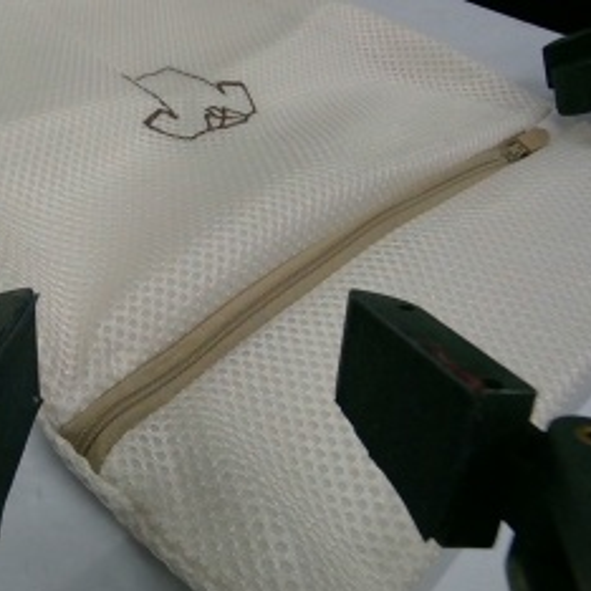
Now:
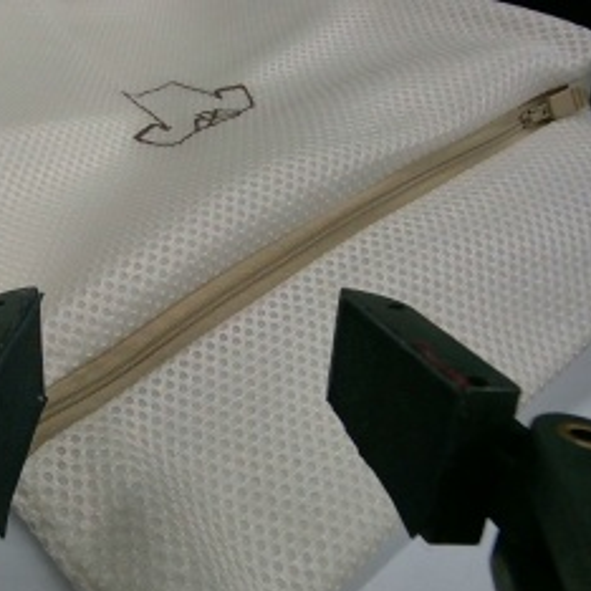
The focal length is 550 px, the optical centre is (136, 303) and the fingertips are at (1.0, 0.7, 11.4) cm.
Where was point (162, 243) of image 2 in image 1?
[198, 249]
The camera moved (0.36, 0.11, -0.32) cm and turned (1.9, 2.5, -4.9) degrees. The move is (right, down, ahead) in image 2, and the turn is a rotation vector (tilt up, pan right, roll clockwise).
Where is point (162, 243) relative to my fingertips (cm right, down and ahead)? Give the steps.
Same point in image 1: (198, 249)
Lens distortion: too large to triangulate
Estimated depth ≈ 17.7 cm
Right of the camera = (x - centre x) · depth / focal length = (162 - 136) · 17.7 / 550 = 0.8 cm
Down from the camera = (y - centre y) · depth / focal length = (243 - 303) · 17.7 / 550 = -1.9 cm
Offset = (right, down, depth) - fingertips = (0.8, -1.9, 17.7) - (1.0, 0.7, 11.4) = (-0.2, -2.6, 6.3) cm
If I closed now, would that point be between the fingertips? no
